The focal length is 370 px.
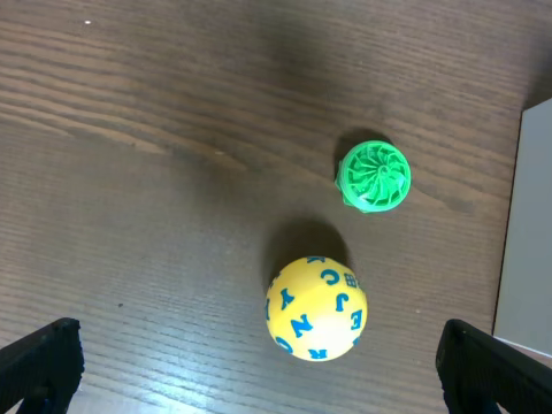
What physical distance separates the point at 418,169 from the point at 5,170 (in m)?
0.318

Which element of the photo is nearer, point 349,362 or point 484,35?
point 349,362

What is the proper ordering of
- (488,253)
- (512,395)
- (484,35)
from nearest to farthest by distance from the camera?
1. (512,395)
2. (488,253)
3. (484,35)

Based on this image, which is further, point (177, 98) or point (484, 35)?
point (484, 35)

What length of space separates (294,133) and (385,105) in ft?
0.259

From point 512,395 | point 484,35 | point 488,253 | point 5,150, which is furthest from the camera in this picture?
point 484,35

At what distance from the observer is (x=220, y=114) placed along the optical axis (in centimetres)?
29.1

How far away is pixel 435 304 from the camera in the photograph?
0.960 feet

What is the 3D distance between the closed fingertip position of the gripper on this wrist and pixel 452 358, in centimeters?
5.1

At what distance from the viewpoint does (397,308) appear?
0.289 metres

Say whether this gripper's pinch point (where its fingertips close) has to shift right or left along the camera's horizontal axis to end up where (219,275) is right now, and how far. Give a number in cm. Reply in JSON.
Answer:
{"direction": "left", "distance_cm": 3.6}

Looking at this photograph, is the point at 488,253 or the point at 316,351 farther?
the point at 488,253

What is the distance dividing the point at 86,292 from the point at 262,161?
0.163 m

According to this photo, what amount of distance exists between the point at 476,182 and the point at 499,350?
260mm

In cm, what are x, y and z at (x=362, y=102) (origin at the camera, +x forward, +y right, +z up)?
(30.5, 6.9, 8.4)

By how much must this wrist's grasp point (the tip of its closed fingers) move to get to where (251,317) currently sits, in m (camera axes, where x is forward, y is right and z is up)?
(0.181, -0.012, -0.048)

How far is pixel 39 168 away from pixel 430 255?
0.307m

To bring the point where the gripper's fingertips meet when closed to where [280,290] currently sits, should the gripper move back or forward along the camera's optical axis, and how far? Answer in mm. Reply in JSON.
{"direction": "forward", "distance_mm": 139}

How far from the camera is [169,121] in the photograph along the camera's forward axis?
0.286m

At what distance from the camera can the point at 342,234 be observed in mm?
291

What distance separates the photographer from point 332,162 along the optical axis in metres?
0.296

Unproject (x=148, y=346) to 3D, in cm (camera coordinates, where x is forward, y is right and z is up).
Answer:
(26.5, -9.2, -10.1)

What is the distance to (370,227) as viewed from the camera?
0.964ft

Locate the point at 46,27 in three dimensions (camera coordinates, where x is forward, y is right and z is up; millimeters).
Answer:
(283, -182, 143)

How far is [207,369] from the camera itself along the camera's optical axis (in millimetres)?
268

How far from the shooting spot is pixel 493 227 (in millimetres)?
305

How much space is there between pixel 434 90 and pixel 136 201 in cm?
25.5
